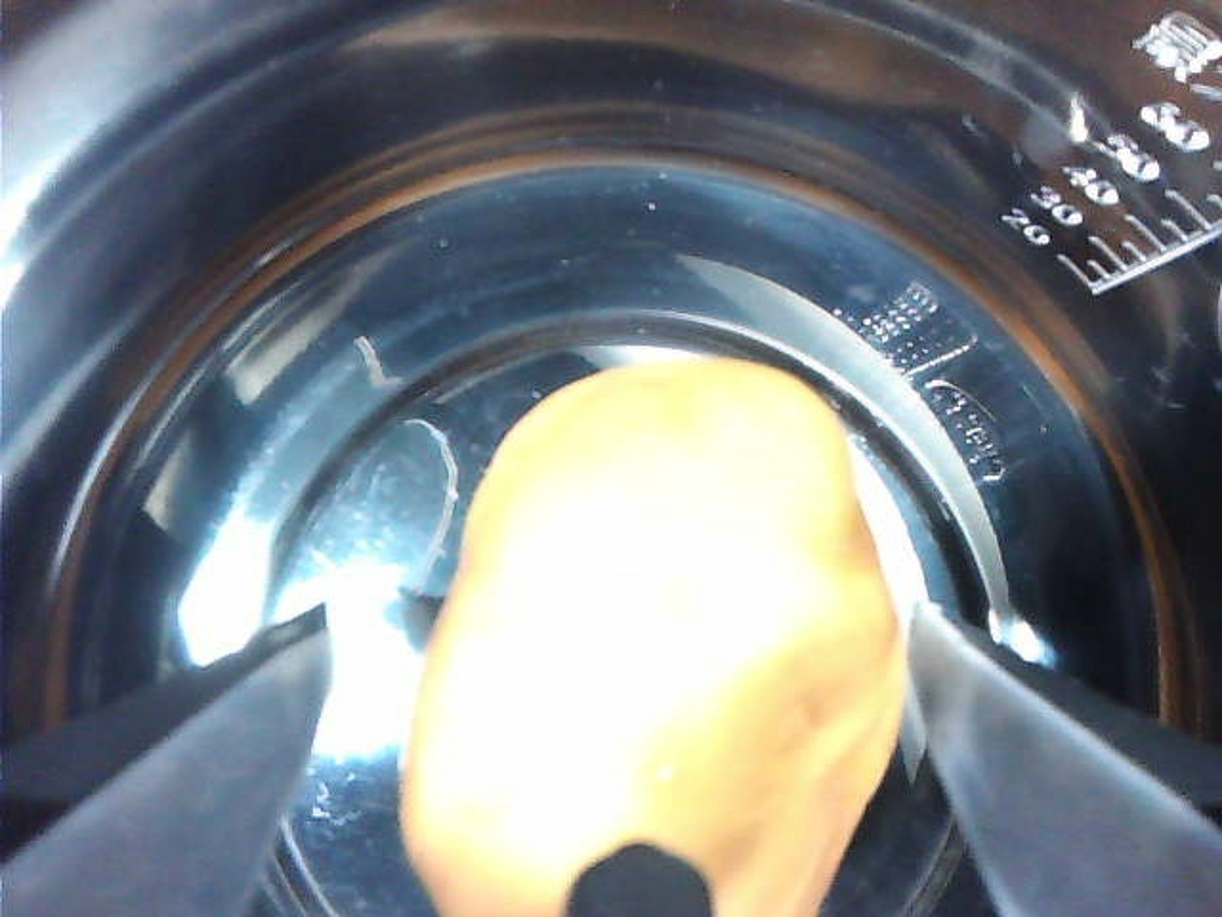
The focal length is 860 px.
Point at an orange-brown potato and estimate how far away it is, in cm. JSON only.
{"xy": [659, 633], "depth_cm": 9.2}
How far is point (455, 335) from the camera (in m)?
0.16
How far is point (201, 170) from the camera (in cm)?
11.7
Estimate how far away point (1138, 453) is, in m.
0.14
